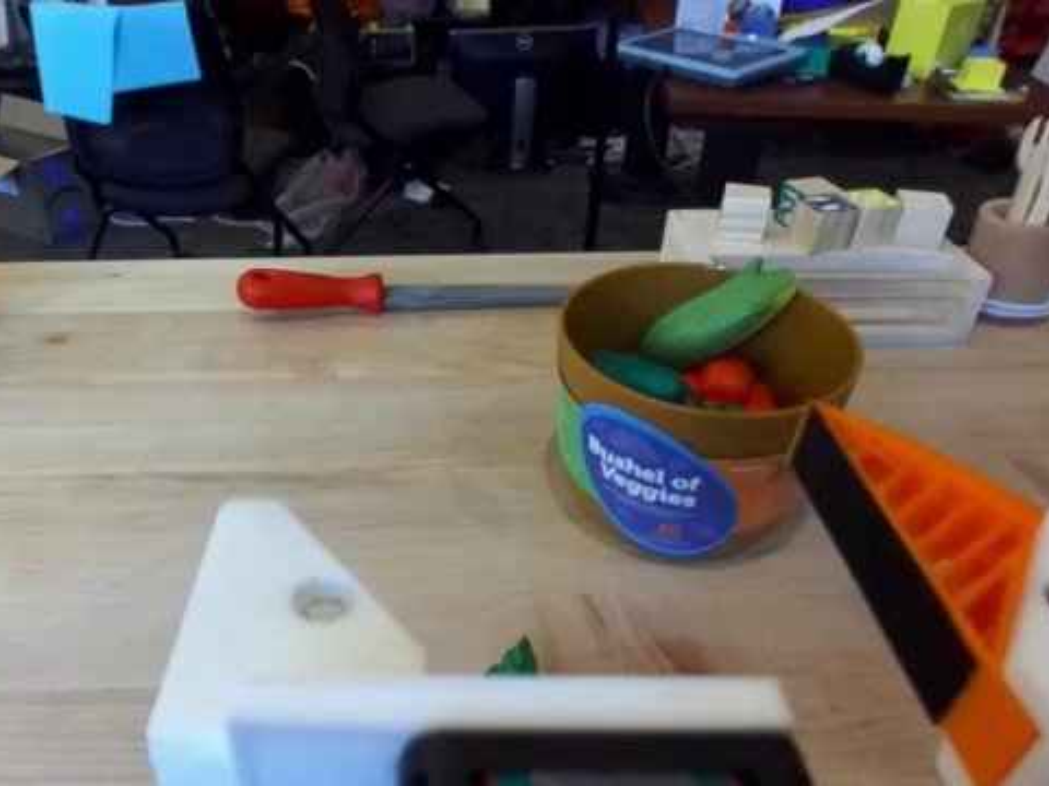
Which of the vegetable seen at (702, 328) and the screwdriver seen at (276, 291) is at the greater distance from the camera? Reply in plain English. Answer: Comparing the screwdriver seen at (276, 291) and the vegetable seen at (702, 328), the more distant object is the screwdriver.
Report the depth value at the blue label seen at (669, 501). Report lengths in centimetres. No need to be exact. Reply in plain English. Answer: The z-distance from the camera to the blue label seen at (669, 501) is 36 cm.
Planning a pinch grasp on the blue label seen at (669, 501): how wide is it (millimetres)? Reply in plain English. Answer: A grasp on the blue label seen at (669, 501) requires a jaw opening of about 79 mm.
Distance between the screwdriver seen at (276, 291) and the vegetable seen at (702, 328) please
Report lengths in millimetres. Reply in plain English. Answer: In the real scene, the screwdriver seen at (276, 291) and the vegetable seen at (702, 328) are separated by 297 mm, point to point.
